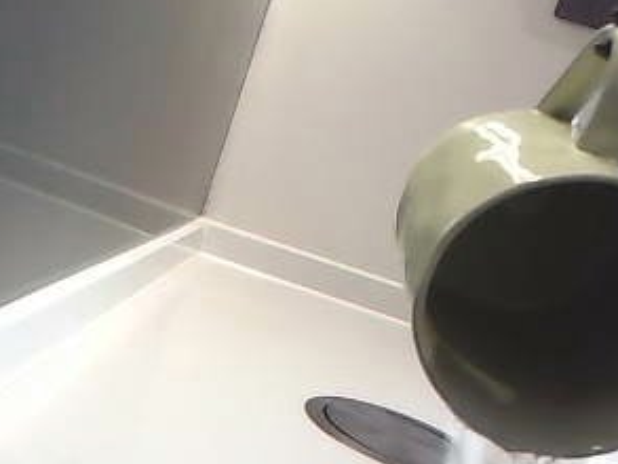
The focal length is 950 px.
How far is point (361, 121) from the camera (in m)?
1.389
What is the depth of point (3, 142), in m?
0.622
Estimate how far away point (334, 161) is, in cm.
139.8
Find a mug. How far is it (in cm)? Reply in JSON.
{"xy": [572, 317], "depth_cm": 33.5}
